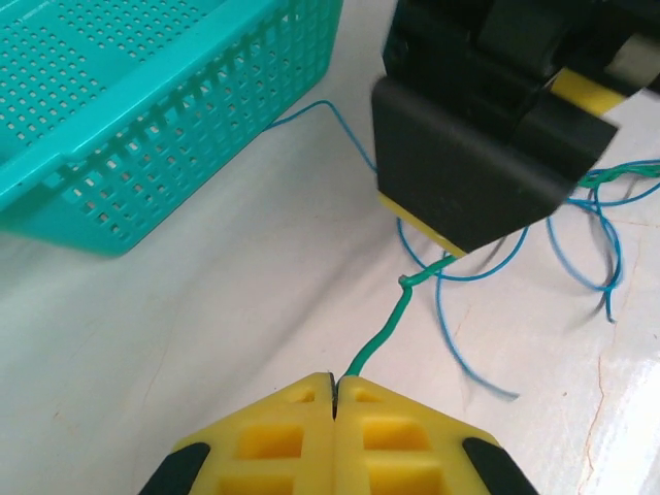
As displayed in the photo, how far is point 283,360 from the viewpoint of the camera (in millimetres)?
199

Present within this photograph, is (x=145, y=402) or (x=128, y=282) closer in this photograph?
(x=145, y=402)

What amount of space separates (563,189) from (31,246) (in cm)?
27.8

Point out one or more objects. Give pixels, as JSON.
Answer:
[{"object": "blue wire", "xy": [453, 349]}, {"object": "green wire", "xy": [387, 330]}]

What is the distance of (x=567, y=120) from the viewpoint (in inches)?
3.72

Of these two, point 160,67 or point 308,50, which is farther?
point 308,50

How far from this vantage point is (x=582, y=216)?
0.22m

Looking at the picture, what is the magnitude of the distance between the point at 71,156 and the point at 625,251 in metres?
0.25

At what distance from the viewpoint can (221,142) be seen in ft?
0.75

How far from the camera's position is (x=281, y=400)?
0.08m

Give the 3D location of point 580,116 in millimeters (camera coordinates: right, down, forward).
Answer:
(59, -31, 95)

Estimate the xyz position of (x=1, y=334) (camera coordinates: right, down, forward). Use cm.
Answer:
(-18.0, 4.8, 21.9)

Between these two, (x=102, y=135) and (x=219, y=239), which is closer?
(x=102, y=135)

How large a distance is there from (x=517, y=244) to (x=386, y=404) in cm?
16.5

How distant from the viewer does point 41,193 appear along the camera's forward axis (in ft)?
0.48

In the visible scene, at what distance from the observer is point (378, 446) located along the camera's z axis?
0.07m

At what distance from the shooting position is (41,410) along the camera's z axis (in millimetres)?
199

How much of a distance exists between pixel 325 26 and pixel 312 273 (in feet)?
0.46
